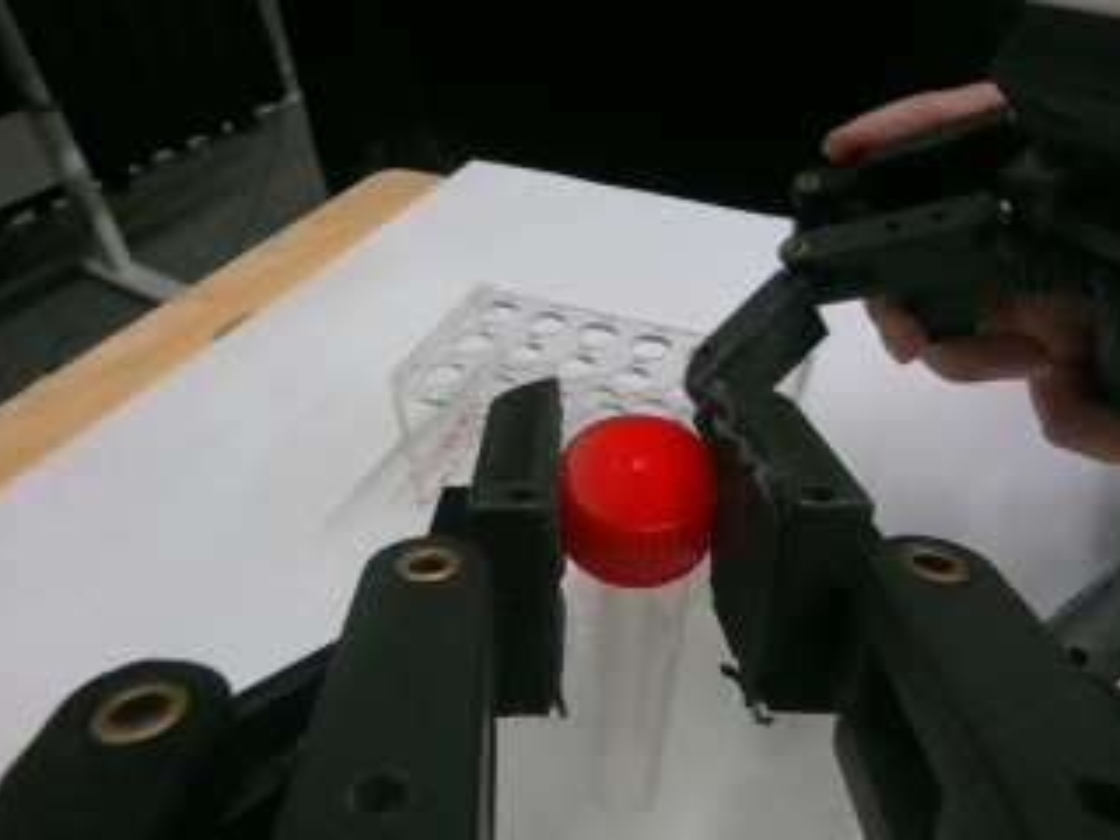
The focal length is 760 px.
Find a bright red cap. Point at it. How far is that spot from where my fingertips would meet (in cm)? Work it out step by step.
Where the fingertips would meet: pixel (633, 465), depth ≈ 11.2 cm
Bright red cap: pixel (638, 481), depth ≈ 9.2 cm
Ahead = object depth - fingertip depth = 9.2 - 11.2 = -2.0 cm
Right of the fingertips ≈ -0.1 cm
Down from the fingertips ≈ 0.1 cm
Distance = √(ahead² + right² + down²) = √((-2.0)² + (-0.1)² + 0.1²) = 2.0 cm
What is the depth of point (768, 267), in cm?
48.3
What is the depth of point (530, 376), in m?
0.30
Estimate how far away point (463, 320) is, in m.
0.33
